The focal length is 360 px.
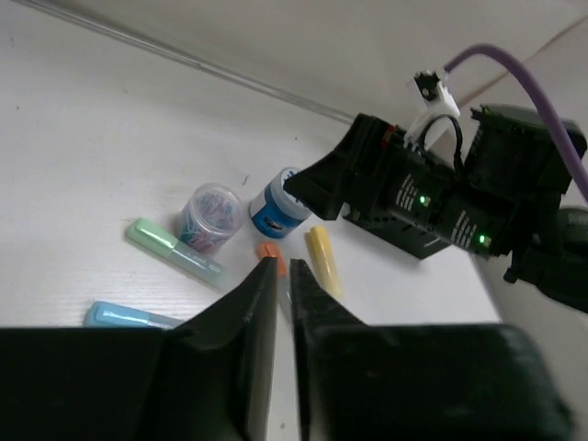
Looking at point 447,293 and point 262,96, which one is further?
point 447,293

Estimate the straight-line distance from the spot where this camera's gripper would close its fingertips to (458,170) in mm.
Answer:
203

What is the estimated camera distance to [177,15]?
1.666 feet

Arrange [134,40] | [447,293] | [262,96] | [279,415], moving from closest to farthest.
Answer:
1. [279,415]
2. [134,40]
3. [262,96]
4. [447,293]

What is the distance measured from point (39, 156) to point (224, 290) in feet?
0.717

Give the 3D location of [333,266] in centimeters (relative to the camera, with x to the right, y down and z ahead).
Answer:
(5.0, 5.5, 48.7)

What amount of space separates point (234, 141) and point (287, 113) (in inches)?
6.29

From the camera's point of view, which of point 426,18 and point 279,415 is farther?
point 426,18

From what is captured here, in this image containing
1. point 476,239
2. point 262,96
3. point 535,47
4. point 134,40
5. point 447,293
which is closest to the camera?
point 476,239

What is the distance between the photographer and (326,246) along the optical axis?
0.492 meters

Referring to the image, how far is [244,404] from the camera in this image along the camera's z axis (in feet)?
0.208

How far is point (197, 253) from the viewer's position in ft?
1.229

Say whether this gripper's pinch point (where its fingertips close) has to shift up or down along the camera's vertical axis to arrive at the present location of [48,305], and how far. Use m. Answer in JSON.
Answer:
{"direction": "down", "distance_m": 0.047}

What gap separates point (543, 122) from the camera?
0.793 feet

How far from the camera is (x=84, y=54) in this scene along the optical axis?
0.425 meters

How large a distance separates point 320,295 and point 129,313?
25.5 cm

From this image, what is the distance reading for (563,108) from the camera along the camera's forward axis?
2.383ft

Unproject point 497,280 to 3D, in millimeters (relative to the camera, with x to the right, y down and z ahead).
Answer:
(449, 123, 797)

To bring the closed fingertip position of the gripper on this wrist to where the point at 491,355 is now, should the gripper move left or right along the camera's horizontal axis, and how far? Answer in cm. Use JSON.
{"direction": "right", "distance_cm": 2.3}

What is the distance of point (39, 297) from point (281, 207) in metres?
0.245

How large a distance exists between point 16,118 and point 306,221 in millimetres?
348

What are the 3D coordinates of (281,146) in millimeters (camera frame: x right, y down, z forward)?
(-24, -126, 571)

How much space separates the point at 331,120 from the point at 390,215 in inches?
16.04

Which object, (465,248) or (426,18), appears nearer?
(465,248)

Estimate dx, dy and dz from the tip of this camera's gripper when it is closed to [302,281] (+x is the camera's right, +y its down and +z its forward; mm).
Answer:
(8, 1, -38)

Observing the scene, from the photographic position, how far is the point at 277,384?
0.366 metres

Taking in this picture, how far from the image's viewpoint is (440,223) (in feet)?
1.000
